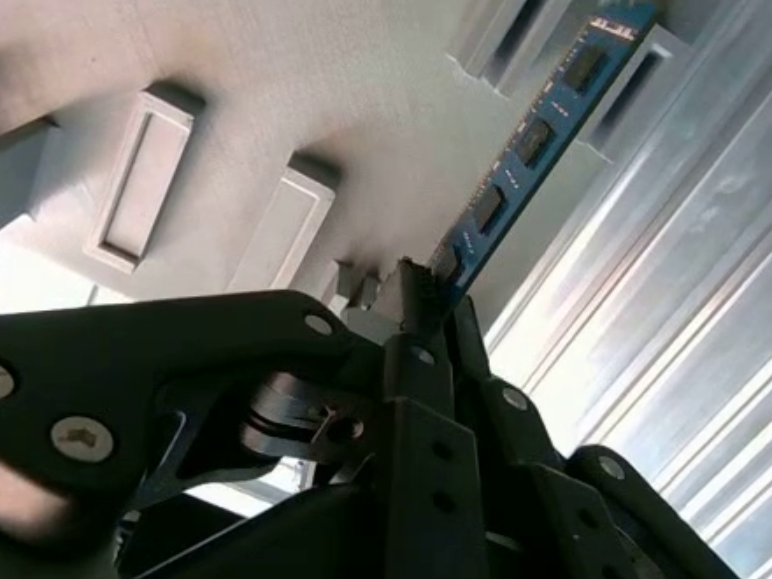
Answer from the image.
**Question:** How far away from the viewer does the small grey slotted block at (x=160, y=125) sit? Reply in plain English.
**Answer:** Along the camera's viewing axis, the small grey slotted block at (x=160, y=125) is 20.8 cm out.

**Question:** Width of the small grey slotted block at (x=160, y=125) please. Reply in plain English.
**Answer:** The physical width of the small grey slotted block at (x=160, y=125) comes out to 1.7 cm.

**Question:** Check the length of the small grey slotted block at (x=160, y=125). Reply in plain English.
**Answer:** The estimated length of the small grey slotted block at (x=160, y=125) is 6.1 cm.

